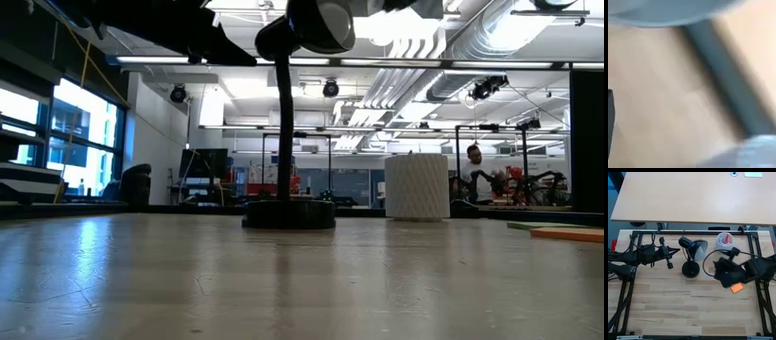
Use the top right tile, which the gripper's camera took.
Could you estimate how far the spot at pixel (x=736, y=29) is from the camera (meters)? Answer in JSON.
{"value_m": 0.71}

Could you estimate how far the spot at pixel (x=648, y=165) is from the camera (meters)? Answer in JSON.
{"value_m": 0.42}

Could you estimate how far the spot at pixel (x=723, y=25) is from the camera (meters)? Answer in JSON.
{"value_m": 0.68}

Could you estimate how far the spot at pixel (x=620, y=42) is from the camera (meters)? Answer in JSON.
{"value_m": 0.49}

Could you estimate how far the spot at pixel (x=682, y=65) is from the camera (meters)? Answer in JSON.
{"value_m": 0.54}

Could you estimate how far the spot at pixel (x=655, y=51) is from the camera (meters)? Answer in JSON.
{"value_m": 0.52}

